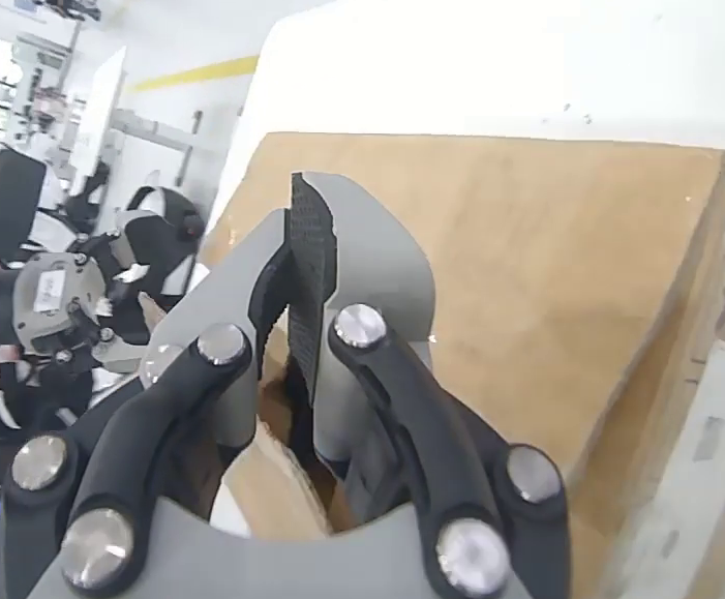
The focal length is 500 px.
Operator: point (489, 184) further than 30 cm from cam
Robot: No
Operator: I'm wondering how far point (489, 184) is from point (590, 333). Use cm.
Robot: 6.6 cm
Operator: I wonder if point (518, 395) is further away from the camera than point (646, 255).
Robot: Yes
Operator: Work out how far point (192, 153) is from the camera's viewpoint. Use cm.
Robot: 273.6 cm
